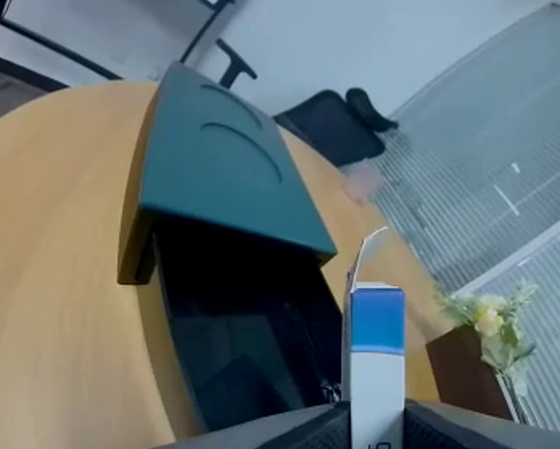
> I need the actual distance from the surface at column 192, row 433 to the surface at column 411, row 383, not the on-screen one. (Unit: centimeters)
28.2 centimetres
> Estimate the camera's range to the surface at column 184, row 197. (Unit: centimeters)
13.7 centimetres
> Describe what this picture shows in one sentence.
A gripper holds a small white and blue box with its flap up, near a dark green-topped container with an open front on a round wooden table, with a black chair and flowers in the background.
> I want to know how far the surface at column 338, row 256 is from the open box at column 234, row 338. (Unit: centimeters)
22.7 centimetres
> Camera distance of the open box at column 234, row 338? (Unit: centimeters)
16.6 centimetres
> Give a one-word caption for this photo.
Office
